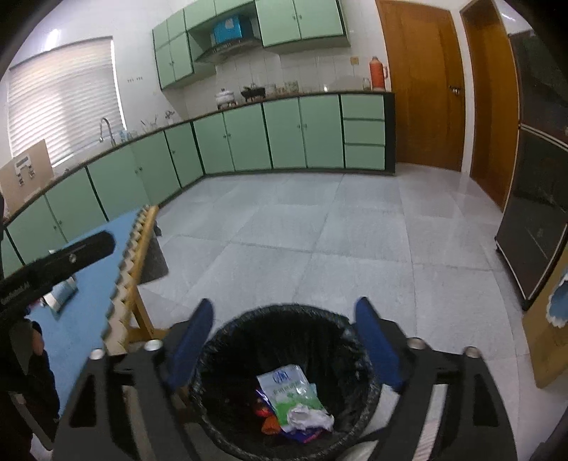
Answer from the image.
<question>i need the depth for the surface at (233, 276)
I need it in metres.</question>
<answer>around 1.006 m</answer>
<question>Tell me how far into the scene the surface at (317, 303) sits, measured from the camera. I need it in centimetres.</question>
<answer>around 81.6 cm</answer>
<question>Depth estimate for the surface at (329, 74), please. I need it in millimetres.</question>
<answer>around 1807 mm</answer>
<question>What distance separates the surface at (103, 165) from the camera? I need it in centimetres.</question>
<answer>around 124.9 cm</answer>
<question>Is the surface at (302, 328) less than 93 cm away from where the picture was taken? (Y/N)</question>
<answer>Y</answer>
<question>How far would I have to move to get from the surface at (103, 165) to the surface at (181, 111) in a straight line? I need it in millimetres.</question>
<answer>around 1740 mm</answer>
